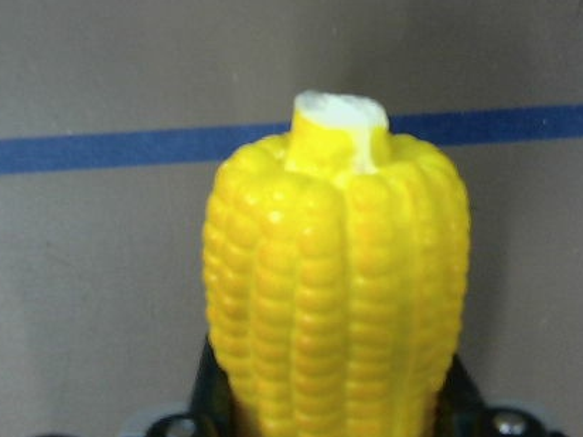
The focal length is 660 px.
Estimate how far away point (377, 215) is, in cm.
11.0
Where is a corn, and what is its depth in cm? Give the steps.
Location: (337, 222)
Endpoints: (204, 280), (464, 280)
Size in the image = 464 - 204 = 260 px
Physical size ≈ 4.8 cm
Distance from the camera = focal length · physical size / size in the image = 660 · 4.8 / 260 = 12.2 cm
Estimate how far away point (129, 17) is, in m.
0.174
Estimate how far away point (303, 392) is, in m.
0.123
